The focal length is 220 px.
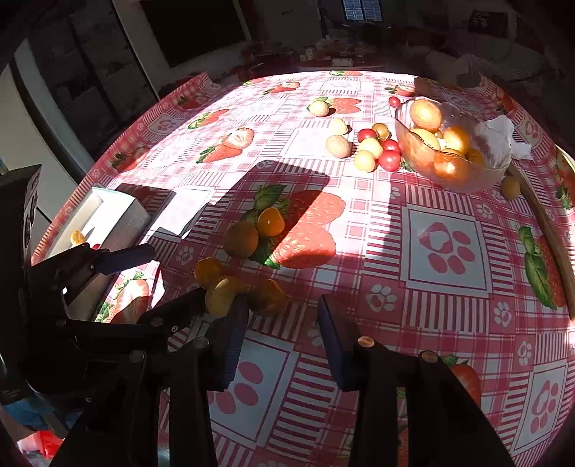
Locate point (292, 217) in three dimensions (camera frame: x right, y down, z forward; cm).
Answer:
(0.8, -2.2, 17.3)

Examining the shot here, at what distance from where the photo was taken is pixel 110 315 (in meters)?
0.16

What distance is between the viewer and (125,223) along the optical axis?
18.9 centimetres

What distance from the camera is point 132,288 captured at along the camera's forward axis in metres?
0.17

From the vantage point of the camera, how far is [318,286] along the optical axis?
0.448 feet

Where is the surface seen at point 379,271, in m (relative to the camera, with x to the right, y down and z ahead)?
(0.062, 0.017, 0.131)

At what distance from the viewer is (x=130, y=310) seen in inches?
6.20

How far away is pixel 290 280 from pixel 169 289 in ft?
0.33

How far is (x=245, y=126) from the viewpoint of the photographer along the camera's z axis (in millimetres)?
290

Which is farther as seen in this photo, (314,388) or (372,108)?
(372,108)

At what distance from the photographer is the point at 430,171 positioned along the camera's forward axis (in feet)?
0.47

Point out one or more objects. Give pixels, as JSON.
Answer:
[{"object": "wooden stick", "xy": [553, 244]}, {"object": "glass bowl", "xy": [424, 158]}, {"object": "crumpled tissue", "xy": [507, 134]}]

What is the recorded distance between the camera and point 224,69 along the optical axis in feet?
7.27

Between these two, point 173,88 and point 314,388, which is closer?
point 314,388

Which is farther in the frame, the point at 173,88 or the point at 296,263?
the point at 173,88

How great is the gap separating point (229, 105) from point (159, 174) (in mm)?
228

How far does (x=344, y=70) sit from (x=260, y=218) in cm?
155.0

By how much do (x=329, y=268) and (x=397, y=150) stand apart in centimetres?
13.0
